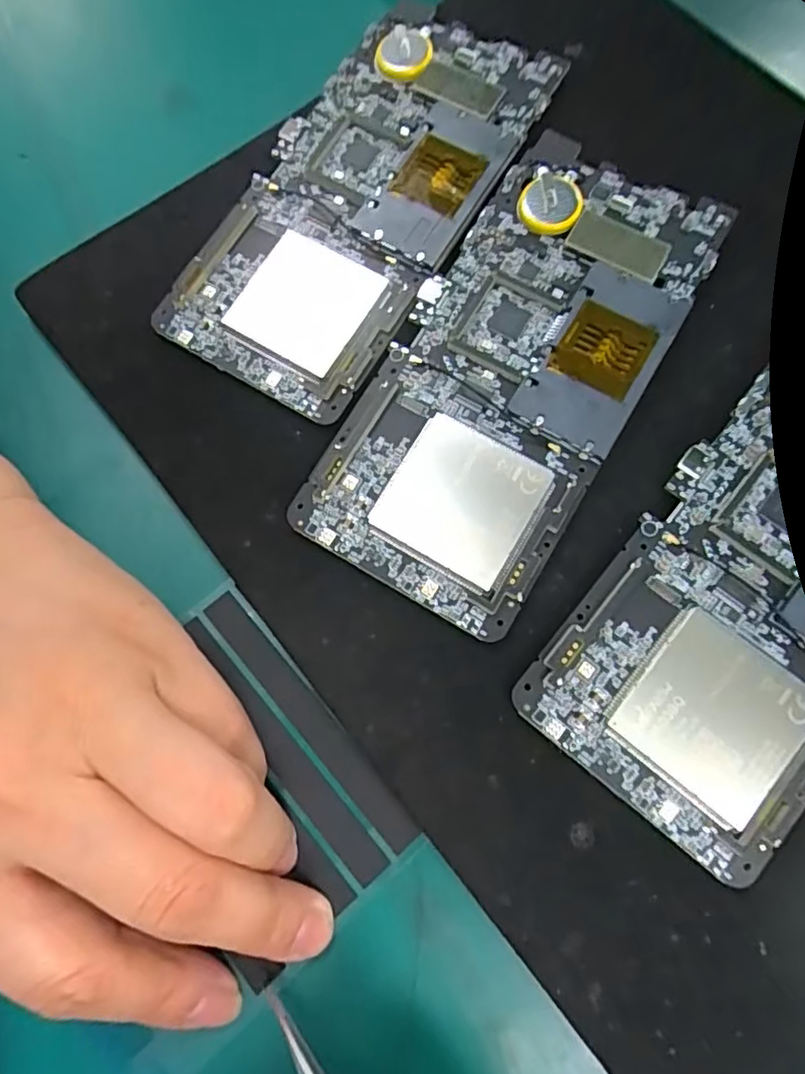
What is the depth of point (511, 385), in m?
0.176
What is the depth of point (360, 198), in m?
0.193
